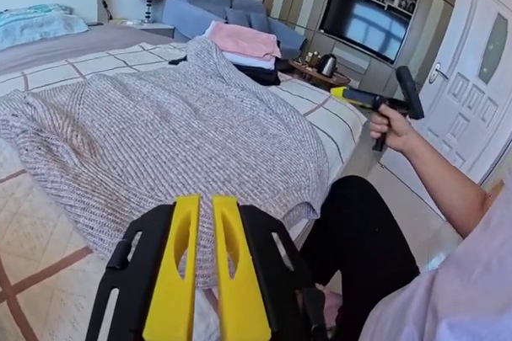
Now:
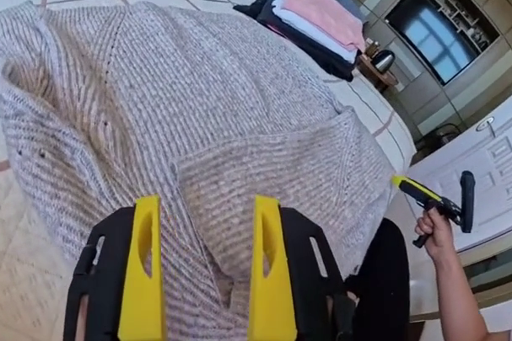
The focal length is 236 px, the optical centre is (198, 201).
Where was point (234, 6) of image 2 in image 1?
[170, 61]
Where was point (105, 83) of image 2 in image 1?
[78, 124]
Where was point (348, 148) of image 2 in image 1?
[271, 121]
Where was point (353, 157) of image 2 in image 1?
[278, 126]
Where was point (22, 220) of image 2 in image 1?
[29, 196]
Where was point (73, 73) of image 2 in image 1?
[55, 117]
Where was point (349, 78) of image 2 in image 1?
[277, 83]
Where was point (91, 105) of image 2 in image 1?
[68, 130]
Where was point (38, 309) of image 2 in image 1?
[37, 241]
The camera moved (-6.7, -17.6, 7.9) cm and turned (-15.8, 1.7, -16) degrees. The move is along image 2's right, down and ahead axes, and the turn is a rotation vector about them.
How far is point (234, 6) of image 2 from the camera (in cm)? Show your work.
In image 1: (170, 61)
Lens distortion: too large to triangulate
Depth: about 61.3 cm
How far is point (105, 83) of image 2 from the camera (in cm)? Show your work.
In image 1: (78, 124)
Lens distortion: too large to triangulate
Depth: about 28.9 cm
